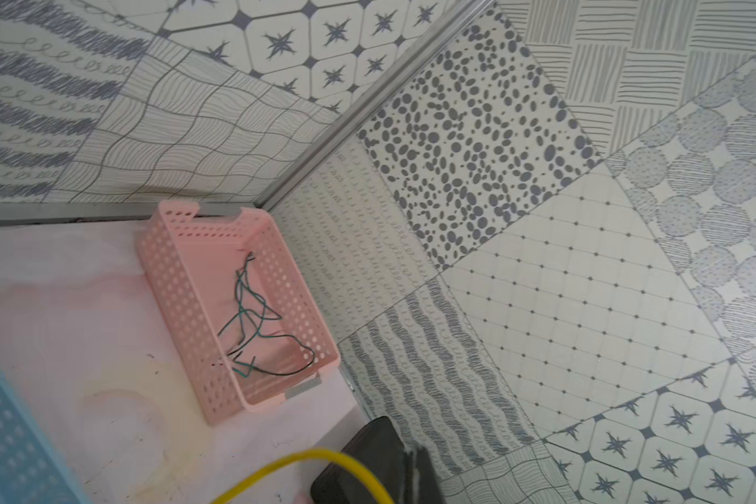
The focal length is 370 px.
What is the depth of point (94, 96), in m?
0.385
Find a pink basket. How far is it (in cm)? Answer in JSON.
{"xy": [184, 292], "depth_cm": 47.3}
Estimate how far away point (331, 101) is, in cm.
66.1
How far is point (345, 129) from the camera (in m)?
0.735
